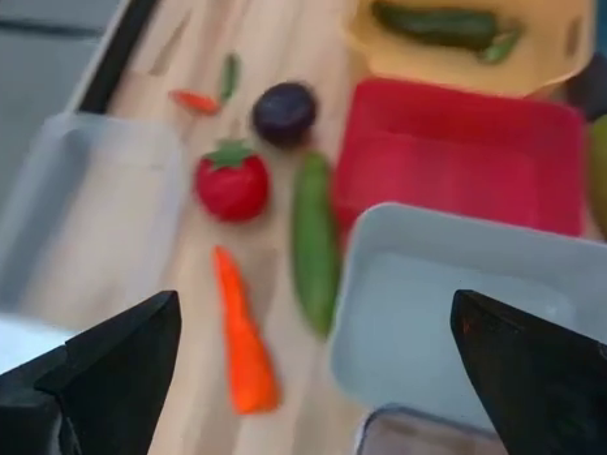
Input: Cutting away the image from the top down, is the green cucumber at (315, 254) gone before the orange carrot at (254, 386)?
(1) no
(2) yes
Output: (2) yes
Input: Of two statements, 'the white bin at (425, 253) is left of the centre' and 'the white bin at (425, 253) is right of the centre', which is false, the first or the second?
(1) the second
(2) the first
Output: (2) the first
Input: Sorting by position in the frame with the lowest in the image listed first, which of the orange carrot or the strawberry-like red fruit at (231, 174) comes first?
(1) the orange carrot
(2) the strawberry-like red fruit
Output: (1) the orange carrot
